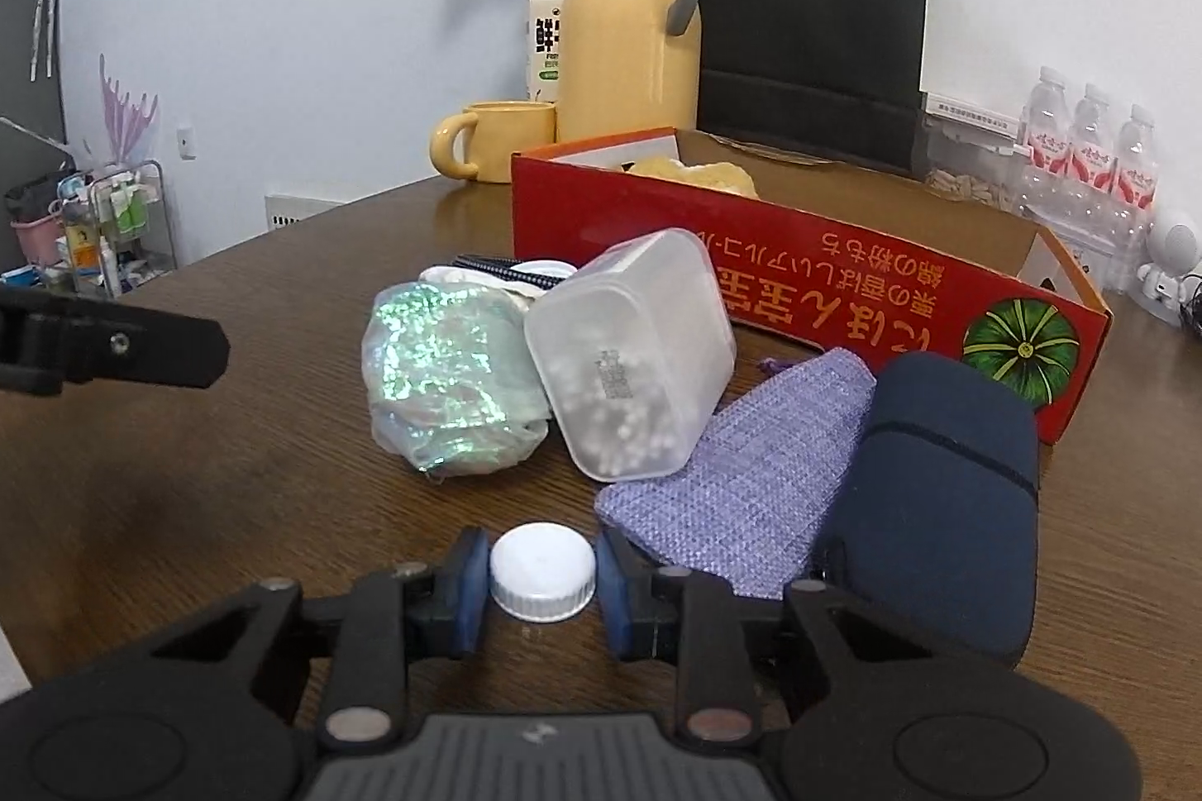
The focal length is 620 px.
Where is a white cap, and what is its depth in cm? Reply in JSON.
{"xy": [542, 565], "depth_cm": 13.5}
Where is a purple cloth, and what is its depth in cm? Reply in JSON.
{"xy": [745, 509], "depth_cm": 17.1}
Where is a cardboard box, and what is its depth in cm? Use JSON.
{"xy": [846, 255], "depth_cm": 24.9}
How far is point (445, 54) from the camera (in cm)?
86.5
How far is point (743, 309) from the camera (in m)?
0.29
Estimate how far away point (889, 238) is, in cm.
23.3
